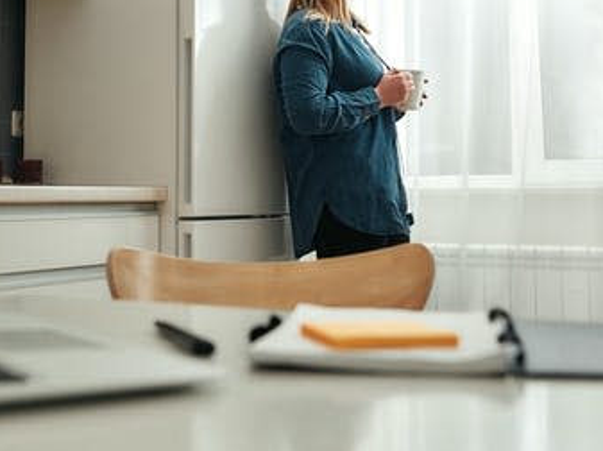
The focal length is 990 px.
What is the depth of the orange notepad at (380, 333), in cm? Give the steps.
Edges: (302, 335), (458, 335)
Physical size across the line of sight ≈ 10.4 cm
Size in the image = 458 − 302 = 156 px
Distance = focal length × physical size ÷ size in the image = 990 × 10.4 ÷ 156 = 66.0 cm
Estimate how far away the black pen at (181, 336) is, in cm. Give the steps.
Edges: (153, 324), (215, 353)
Physical size across the line of sight ≈ 4.7 cm
Size in the image = √((215 − 153)² + (353 − 324)²) = 68 px
Distance = focal length × physical size ÷ size in the image = 990 × 4.7 ÷ 68 = 68.4 cm
